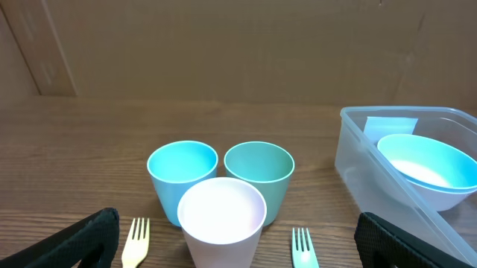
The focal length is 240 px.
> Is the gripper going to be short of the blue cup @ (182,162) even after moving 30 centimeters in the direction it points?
no
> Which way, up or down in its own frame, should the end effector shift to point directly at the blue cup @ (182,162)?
down
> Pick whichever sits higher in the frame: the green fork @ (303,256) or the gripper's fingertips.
the gripper's fingertips
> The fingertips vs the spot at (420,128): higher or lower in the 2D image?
lower
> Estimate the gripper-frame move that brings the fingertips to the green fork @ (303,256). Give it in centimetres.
right: 6.9 centimeters, down: 15.7 centimeters, forward: 10.3 centimeters
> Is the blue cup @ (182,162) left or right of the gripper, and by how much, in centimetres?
left: 7.0 centimeters
